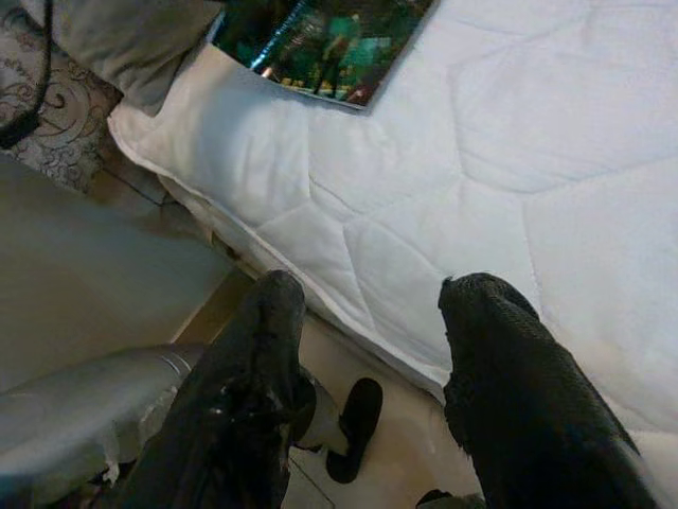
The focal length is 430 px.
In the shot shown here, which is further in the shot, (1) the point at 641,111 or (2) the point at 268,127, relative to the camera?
(2) the point at 268,127

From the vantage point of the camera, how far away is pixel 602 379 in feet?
0.61

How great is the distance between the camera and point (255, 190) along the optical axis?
33.1cm

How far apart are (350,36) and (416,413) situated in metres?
0.67

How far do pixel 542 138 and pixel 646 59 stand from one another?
61 millimetres

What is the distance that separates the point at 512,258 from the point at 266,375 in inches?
6.85

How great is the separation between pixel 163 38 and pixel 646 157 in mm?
409

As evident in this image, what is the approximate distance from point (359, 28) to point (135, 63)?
232 mm

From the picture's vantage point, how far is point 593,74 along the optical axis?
22.3cm

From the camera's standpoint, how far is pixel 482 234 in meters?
0.22

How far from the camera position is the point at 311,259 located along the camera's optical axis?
298 millimetres

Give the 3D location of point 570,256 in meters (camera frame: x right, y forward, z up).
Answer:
(0.107, 0.198, -0.002)

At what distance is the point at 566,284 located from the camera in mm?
197

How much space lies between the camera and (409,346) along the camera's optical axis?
10.13 inches

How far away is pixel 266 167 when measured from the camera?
12.66 inches

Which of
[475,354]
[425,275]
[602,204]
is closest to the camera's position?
[475,354]

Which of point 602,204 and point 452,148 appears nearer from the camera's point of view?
point 602,204

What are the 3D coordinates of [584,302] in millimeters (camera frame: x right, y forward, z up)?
(110, 192, -23)

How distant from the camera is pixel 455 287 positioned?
0.10m

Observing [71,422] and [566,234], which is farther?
[71,422]

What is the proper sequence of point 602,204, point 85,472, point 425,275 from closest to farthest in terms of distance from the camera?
1. point 602,204
2. point 425,275
3. point 85,472

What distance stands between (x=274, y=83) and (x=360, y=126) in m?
0.10

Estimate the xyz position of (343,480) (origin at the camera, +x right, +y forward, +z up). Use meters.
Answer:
(0.010, 0.774, -0.413)
